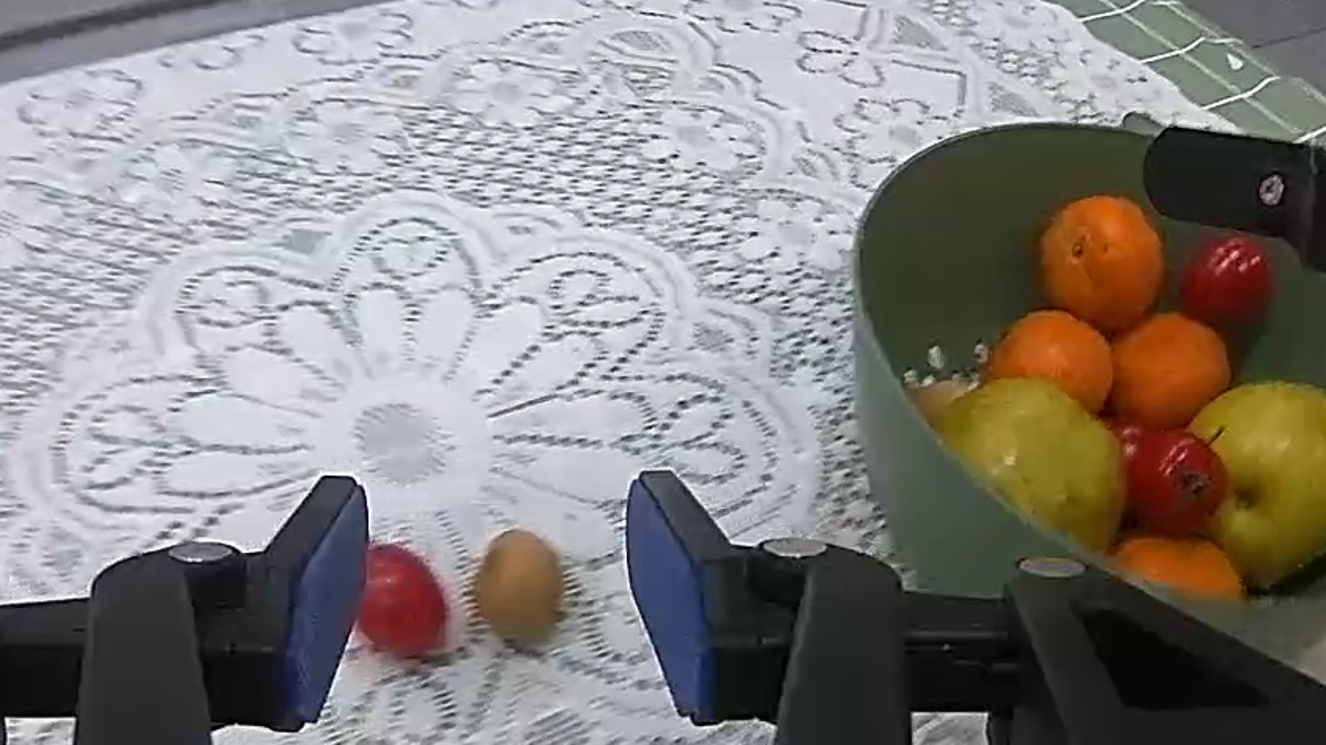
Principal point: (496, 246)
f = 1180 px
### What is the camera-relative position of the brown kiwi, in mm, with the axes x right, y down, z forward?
(7, 95, 294)

